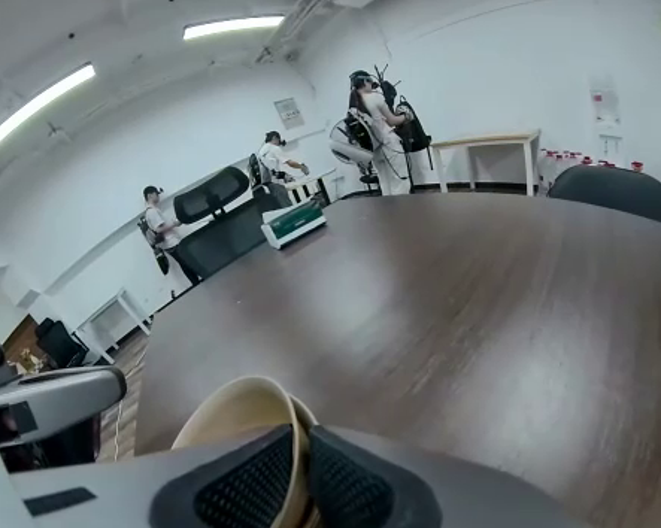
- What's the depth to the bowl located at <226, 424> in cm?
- Around 11.3 centimetres.
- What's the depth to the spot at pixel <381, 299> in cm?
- Around 26.1 centimetres.
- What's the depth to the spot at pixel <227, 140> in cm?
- Around 308.5 centimetres.
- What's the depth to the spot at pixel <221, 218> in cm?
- Around 98.4 centimetres.
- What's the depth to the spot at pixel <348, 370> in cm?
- Around 18.3 centimetres.
